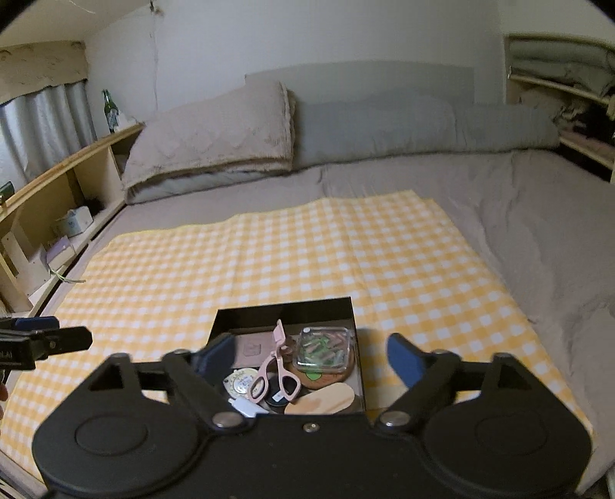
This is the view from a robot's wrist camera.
From the camera, how far is the round cork coaster @ [326, 378]? A rough figure will do. -> About 357 mm.
i need the depth for the green bottle @ [110, 111]
A rough figure will do. -> About 1022 mm.
Checking: how far is the point at [375, 379] from my camera right now? A rough figure will do. -> About 354 mm.
in the picture how much farther away the grey bedding @ [538, 215] is than the black box @ [285, 311]
A rough figure will do. -> About 180 mm.
Distance of the folded beige blanket @ [215, 146] from the lens? A rough figure will do. -> About 934 mm.
Measure the straight-line distance from the small round tin @ [241, 380] to the round cork coaster @ [326, 378]. A rough figure will do. -> About 115 mm.
How far back from the lens is the pink eyelash curler @ [280, 337]? A rough figure will do. -> About 379 mm.
